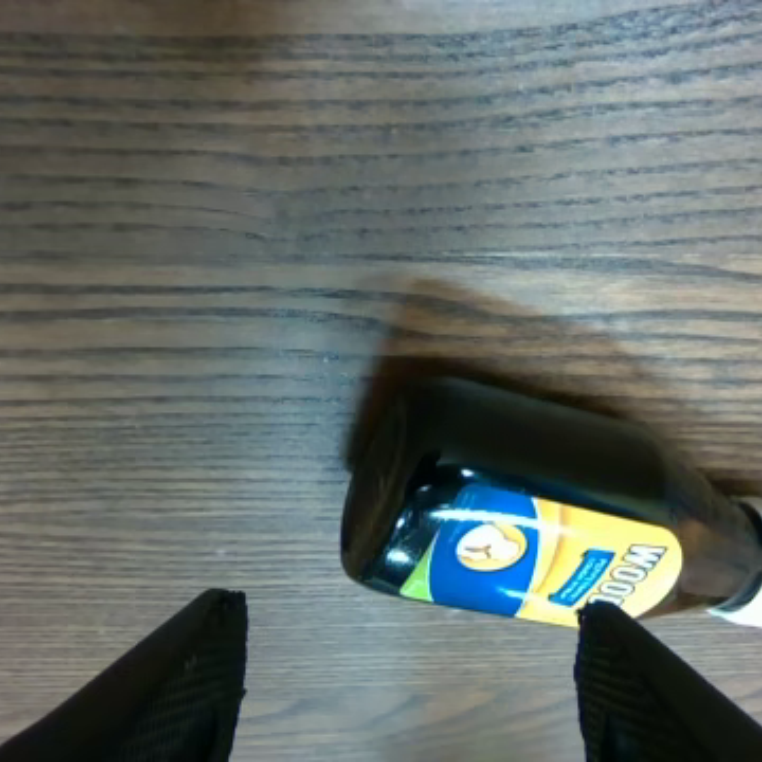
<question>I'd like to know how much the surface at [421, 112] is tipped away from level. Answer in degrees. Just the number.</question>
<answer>0</answer>
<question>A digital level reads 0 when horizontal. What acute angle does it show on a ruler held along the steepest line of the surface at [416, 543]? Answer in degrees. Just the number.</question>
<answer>12</answer>
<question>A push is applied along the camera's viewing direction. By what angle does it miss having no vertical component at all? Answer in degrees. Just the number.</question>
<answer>53</answer>
